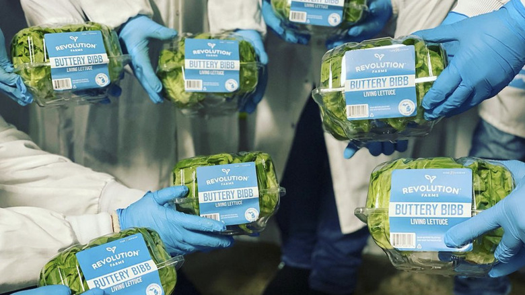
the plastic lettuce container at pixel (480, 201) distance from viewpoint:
35.2 inches
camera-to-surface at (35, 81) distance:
41.8 inches
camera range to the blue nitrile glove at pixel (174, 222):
39.1 inches
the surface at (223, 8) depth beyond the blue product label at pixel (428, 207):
13.0 inches
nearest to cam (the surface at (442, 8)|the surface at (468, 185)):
The surface at (468, 185)
